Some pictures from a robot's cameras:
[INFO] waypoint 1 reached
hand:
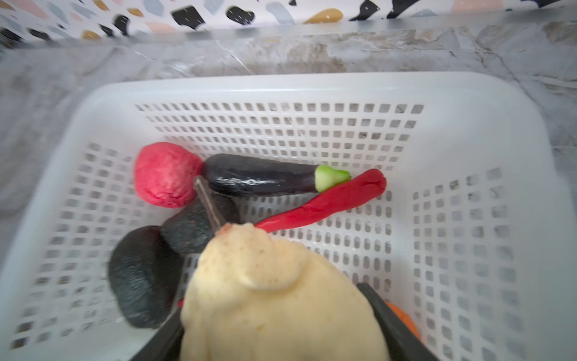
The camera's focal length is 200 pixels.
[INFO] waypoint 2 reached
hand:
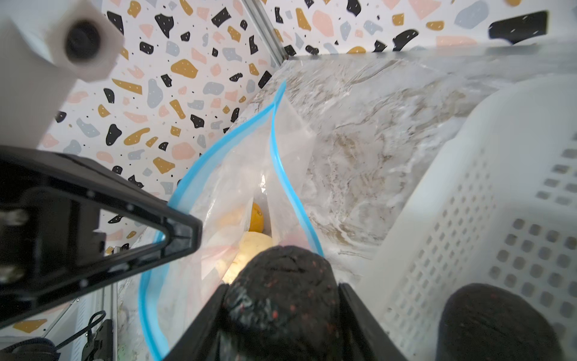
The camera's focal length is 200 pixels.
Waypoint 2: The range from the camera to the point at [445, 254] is 15.4 centimetres.
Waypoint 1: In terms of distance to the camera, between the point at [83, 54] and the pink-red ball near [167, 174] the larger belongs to the point at [83, 54].
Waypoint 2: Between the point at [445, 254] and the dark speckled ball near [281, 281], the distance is 14.8 centimetres.
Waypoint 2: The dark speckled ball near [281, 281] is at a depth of 7.4 centimetres.
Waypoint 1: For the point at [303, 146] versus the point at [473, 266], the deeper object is the point at [303, 146].
